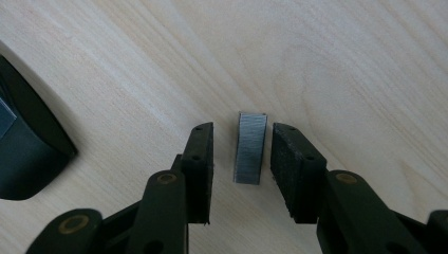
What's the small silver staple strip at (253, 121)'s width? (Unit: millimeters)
12 mm
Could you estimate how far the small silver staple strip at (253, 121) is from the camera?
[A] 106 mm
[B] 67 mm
A
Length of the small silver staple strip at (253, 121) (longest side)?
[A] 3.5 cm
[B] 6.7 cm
A
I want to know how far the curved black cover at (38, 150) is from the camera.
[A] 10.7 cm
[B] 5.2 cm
A
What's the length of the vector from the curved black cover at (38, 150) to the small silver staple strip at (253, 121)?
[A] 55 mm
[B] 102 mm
B
